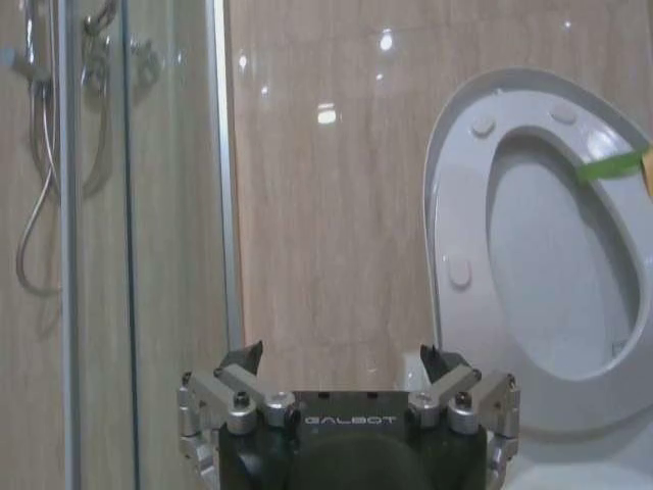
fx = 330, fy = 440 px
Operator: Range to the point at [228, 156]? Use cm. Round it.
Robot: 77 centimetres
Operator: Range to the point at [473, 68]? Use cm. Round it.
Robot: 79 centimetres
Operator: Range to the point at [190, 49]? Use cm. Round it.
Robot: 73 centimetres
Operator: Range to the point at [358, 51]? Use cm. Round it.
Robot: 81 centimetres
